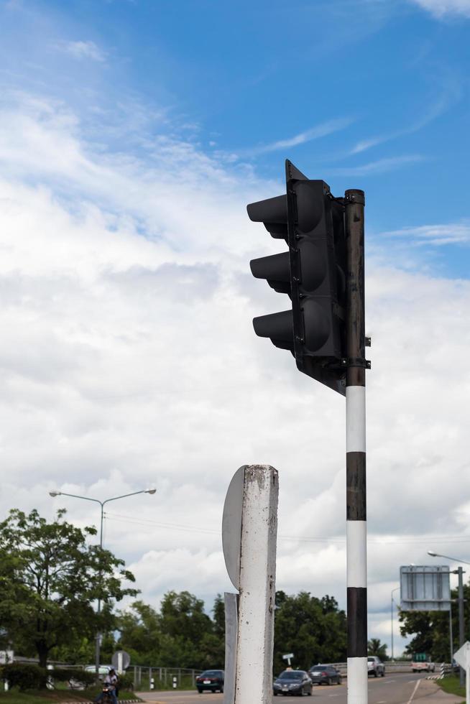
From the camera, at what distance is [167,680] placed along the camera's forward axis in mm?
63969

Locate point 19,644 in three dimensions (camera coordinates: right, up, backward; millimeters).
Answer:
(-8999, -12244, -42469)

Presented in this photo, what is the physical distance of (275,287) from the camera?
567 centimetres

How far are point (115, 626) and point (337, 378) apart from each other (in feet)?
131

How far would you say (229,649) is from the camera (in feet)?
17.4

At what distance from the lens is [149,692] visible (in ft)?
180

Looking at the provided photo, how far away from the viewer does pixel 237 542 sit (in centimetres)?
442

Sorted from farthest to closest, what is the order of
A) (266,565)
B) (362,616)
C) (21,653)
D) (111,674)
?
1. (21,653)
2. (111,674)
3. (362,616)
4. (266,565)

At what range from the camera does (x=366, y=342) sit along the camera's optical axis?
5.82m

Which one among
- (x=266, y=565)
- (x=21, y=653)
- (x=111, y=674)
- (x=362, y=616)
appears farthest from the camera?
(x=21, y=653)

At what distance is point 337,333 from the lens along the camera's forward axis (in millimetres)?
5461

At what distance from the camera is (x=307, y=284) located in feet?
17.7

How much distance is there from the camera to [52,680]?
44344 millimetres

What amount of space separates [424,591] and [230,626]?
15016 mm

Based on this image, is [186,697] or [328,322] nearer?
[328,322]

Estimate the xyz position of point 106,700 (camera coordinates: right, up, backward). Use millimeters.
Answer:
(-4274, -11601, -33844)

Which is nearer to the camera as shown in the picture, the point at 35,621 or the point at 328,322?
the point at 328,322

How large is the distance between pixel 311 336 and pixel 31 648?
135 feet

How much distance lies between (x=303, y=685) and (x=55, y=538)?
17.2 meters

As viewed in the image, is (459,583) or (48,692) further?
(459,583)

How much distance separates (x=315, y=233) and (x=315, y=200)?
18 cm

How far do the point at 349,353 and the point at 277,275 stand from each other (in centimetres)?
58

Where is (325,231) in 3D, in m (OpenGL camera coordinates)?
(0.49, 0.65, -5.48)
